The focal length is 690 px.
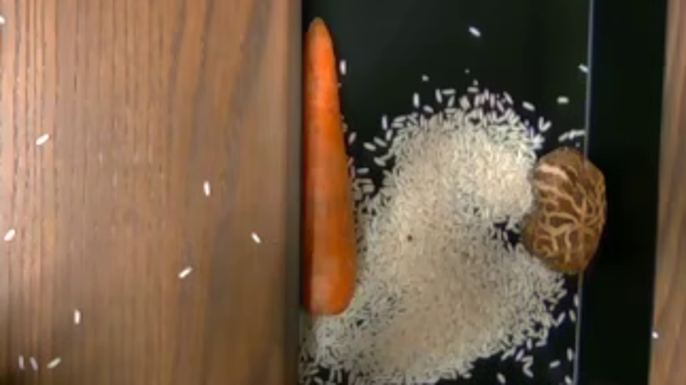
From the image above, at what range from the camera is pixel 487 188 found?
0.369m

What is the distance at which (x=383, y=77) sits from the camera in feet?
1.125

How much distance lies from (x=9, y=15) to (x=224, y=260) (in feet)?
0.482

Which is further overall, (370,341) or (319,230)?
(370,341)

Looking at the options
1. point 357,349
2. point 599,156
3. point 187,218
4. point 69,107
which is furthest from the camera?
point 599,156

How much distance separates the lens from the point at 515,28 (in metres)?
0.368

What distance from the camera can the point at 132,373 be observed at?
1.036ft

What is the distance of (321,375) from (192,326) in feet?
0.230

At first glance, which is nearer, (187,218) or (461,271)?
(187,218)

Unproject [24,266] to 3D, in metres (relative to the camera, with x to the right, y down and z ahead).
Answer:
(-0.143, 0.034, 0.293)

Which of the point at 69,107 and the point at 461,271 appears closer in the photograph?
the point at 69,107

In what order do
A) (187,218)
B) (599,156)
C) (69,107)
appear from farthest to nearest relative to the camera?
(599,156) → (187,218) → (69,107)

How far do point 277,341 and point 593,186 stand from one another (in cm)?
17.6

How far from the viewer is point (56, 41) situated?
0.289 metres

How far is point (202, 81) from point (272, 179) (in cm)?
5.7

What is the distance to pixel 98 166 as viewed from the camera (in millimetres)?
301

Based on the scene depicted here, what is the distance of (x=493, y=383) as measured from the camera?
15.09 inches

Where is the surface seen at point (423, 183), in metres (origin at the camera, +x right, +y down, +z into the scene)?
(0.039, -0.004, 0.356)

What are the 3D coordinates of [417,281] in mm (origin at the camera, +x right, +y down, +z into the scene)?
(36, 45, 360)

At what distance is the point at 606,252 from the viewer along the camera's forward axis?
387 millimetres

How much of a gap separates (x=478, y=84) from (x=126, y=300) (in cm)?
20.5

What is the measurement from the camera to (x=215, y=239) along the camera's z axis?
0.324 meters
